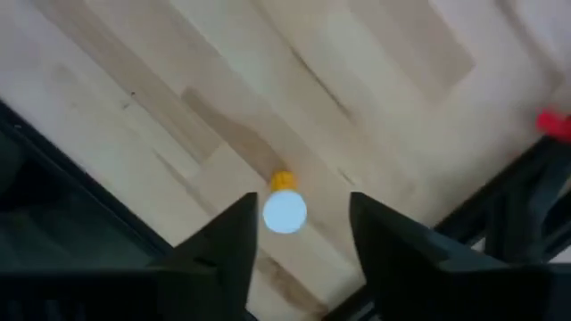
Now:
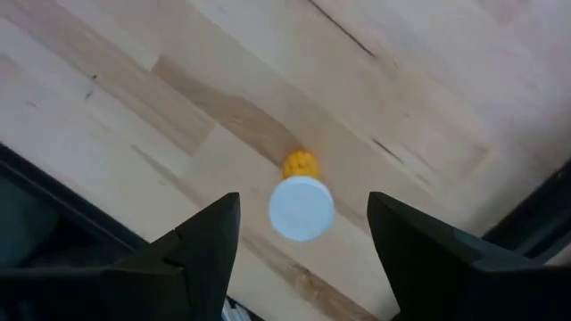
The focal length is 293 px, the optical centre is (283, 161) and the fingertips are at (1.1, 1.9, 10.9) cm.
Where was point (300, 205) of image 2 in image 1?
[285, 209]
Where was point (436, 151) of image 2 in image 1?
[381, 183]
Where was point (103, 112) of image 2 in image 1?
[135, 121]
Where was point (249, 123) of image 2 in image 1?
[248, 145]
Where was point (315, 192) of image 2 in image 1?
[296, 201]
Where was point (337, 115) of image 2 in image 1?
[315, 148]
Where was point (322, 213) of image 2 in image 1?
[299, 216]
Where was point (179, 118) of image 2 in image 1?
[195, 134]
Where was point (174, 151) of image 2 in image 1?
[187, 158]
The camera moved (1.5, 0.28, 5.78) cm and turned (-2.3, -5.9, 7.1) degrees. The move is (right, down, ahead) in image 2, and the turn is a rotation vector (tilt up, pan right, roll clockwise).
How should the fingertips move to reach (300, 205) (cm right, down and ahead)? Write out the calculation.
In image 1: (285, 209)
Lens distortion: small
Corrected for the turn = (285, 209) rotated by (2.3, 5.9, -7.1) degrees = (320, 195)
Disparity in x = 320 − 300 = 20 px
Pixels from centre = 320 − 283 = 37 px
Depth = (focal length × move right − pixels from centre × move ahead) / disparity = (293 × 1.5 − 37 × 5.78) / 20 = (439.5 − 213.86) / 20 = 225.64 / 20 = 11.3 cm
Right of the camera = (x − centre x) × depth / focal length = (300 − 283) × 11.3 / 293 = 0.7 cm
Down from the camera = (y − centre y) × depth / focal length = (205 − 161) × 11.3 / 293 = 1.7 cm
From the fingertips = (right, down, depth) − fingertips = (0.7, 1.7, 11.3) − (1.1, 1.9, 10.9) = (-0.4, -0.2, 0.4) cm
Would closing now pinch that exact spot? yes
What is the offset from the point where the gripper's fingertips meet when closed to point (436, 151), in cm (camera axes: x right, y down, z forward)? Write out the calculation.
In image 1: (381, 183)
Lens distortion: small
Corrected for the turn = (381, 183) rotated by (2.3, 5.9, -7.1) degrees = (417, 157)
Disparity in x = 417 − 436 = -19 px
Pixels from centre = 417 − 283 = 134 px
Depth = (focal length × move right − pixels from centre × move ahead) / disparity = (293 × 1.5 − 134 × 5.78) / (-19) = (439.5 − 774.52) / (-19) = -335.02 / (-19) = 17.6 cm
Right of the camera = (x − centre x) × depth / focal length = (436 − 283) × 17.6 / 293 = 9.2 cm
Down from the camera = (y − centre y) × depth / focal length = (151 − 161) × 17.6 / 293 = -0.6 cm
From the fingertips = (right, down, depth) − fingertips = (9.2, -0.6, 17.6) − (1.1, 1.9, 10.9) = (8.1, -2.5, 6.7) cm
Would closing now pinch that exact spot? no
